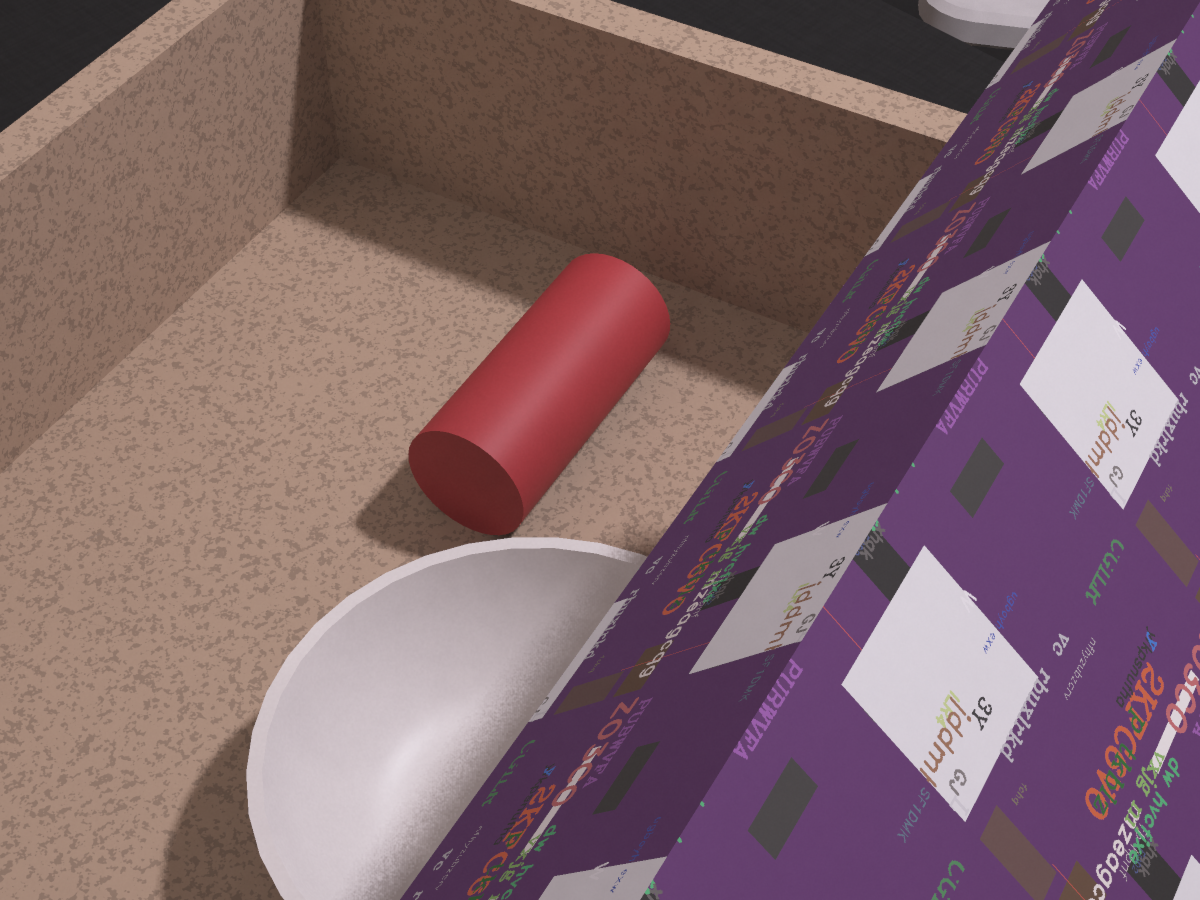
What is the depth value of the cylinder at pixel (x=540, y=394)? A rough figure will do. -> 422 millimetres
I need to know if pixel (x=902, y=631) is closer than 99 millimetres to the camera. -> no
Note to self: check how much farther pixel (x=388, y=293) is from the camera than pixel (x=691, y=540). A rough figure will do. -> 247 millimetres
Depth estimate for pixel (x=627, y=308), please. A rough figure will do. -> 444 millimetres
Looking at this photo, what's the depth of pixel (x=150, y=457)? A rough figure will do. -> 450 millimetres
